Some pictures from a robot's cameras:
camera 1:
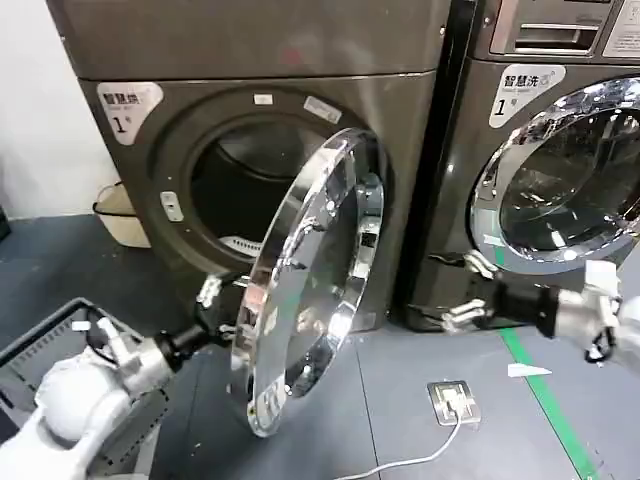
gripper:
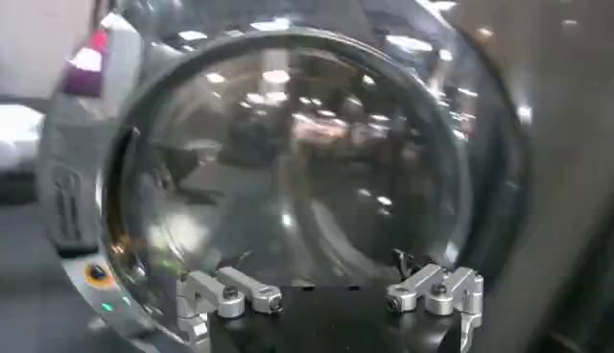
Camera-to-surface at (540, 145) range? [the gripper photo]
15.5 inches
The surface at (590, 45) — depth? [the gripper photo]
14.0 inches
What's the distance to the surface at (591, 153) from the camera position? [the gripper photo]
14.4 inches
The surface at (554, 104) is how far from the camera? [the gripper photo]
15.1 inches
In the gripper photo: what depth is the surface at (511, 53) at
15.5 inches
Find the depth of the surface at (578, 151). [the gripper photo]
14.7 inches
